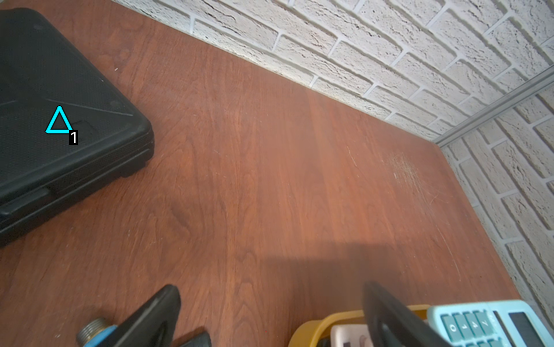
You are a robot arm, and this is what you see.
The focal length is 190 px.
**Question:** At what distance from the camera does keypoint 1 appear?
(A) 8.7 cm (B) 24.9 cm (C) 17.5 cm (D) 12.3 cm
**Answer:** C

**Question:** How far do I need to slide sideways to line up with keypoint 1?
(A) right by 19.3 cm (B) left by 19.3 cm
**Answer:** B

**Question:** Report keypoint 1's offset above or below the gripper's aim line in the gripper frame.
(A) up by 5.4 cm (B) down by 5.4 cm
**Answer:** A

